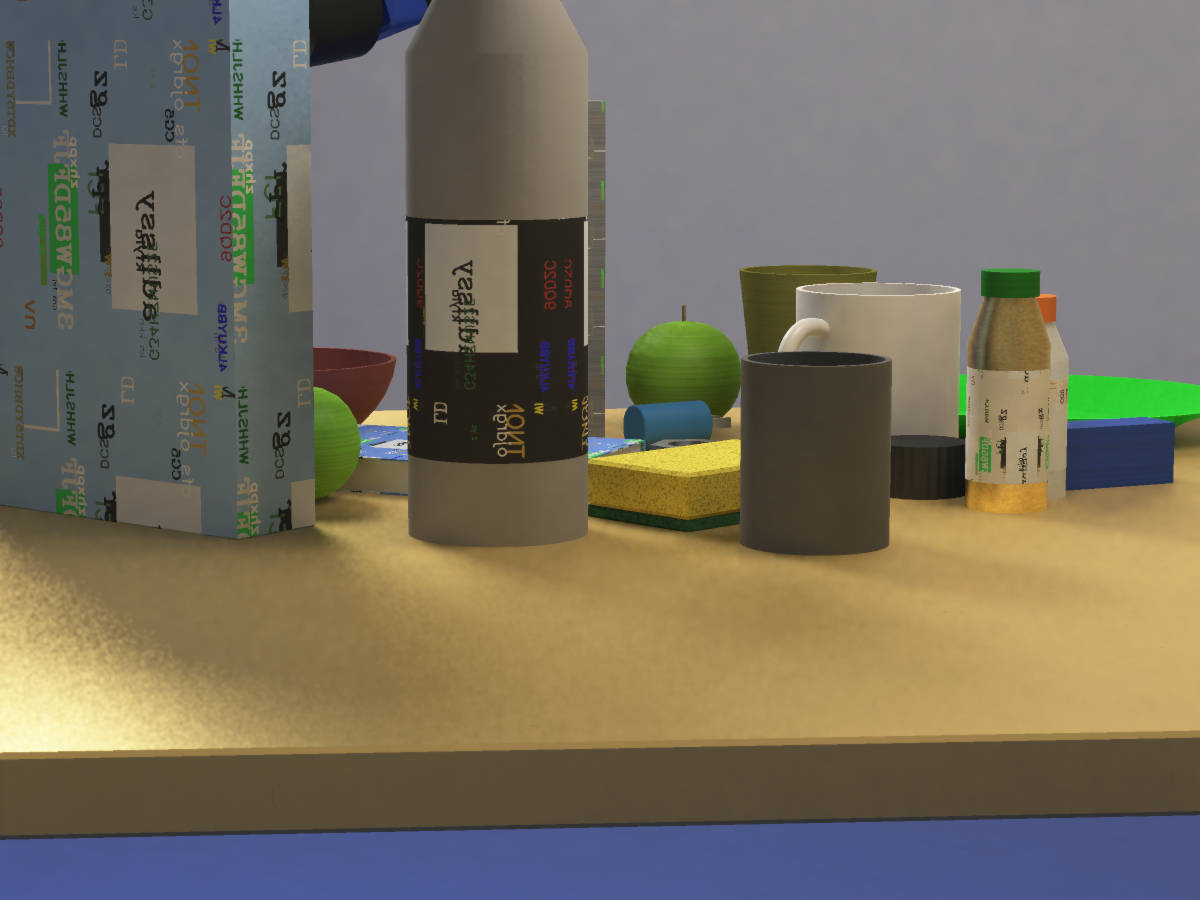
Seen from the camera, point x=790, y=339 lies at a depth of 5.0 ft.
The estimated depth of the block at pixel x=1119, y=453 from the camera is 5.0 ft.
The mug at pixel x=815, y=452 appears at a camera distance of 4.3 ft.
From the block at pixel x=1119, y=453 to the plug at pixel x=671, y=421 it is 0.9 ft.
